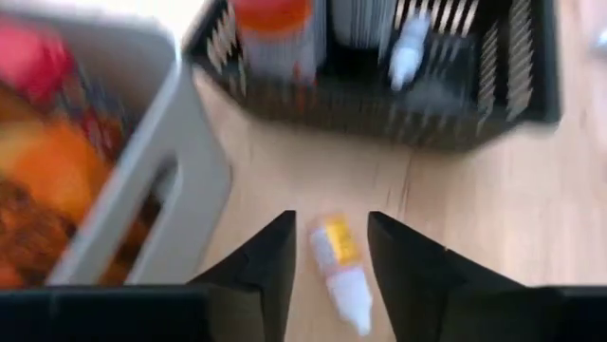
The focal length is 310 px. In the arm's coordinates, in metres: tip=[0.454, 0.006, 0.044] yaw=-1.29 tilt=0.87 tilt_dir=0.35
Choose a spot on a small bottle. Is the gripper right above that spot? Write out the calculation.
Small bottle: pixel (334, 246)
Spot straight below the gripper: (335, 258)
Offset right in the picture ≈ 0.000 m
Offset up in the picture ≈ 0.006 m
Picture right, in the arm's axes = (cos(yaw), sin(yaw)) = (cos(-1.29), sin(-1.29)) = (0.277, -0.961)
Picture up, in the arm's axes = (-sin(yaw), cos(yaw)) = (0.961, 0.277)
Move = offset right × picture right + offset up × picture up = 0.000 × (0.277, -0.961) + 0.006 × (0.961, 0.277) = (0.006, 0.002) m
Goal = tip + move = (0.454, 0.006) + (0.006, 0.002) = (0.460, 0.008) m
Length of the move = √(0.006² + 0.002²) = 0.006 m
Lined up (within 0.02 m)? 0.006 < 0.02, so yes
